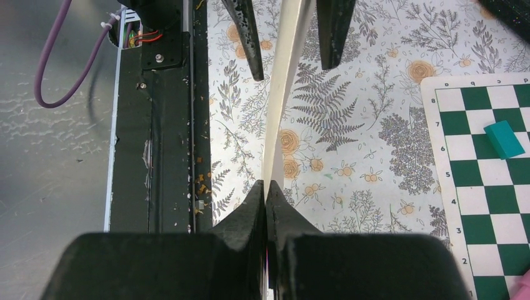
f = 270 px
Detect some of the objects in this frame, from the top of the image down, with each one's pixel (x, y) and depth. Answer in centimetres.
1. teal block: [502, 136], 36.3 cm
2. green white chessboard: [485, 197], 35.6 cm

